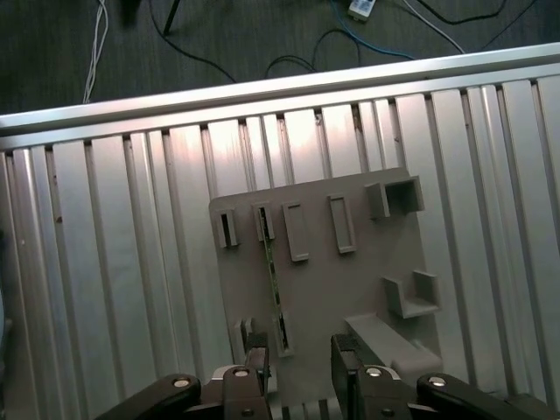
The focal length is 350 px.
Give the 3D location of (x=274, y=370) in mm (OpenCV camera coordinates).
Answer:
(-4, 151, 336)

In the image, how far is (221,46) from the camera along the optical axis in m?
1.184

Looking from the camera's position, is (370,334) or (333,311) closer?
(370,334)

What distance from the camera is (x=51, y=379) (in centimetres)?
34.1

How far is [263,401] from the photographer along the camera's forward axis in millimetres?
93

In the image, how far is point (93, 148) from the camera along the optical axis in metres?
0.352

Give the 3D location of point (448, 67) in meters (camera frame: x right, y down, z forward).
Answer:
(0.180, -0.156, 0.364)

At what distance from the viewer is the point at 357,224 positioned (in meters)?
0.350

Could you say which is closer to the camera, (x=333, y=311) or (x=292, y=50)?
(x=333, y=311)

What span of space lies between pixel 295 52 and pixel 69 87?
0.780 m

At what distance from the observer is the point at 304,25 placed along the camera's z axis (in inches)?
47.09

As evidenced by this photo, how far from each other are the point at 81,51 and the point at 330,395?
1.329 meters

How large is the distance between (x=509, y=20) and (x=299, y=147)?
1.372m

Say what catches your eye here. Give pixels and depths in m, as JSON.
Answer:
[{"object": "flat grey plastic holder tray", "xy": [350, 290], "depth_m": 0.348}]

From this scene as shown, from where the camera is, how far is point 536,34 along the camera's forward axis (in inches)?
49.32

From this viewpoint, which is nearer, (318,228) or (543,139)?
(318,228)

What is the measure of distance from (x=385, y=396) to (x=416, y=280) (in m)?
0.273

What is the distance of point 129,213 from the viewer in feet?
1.150
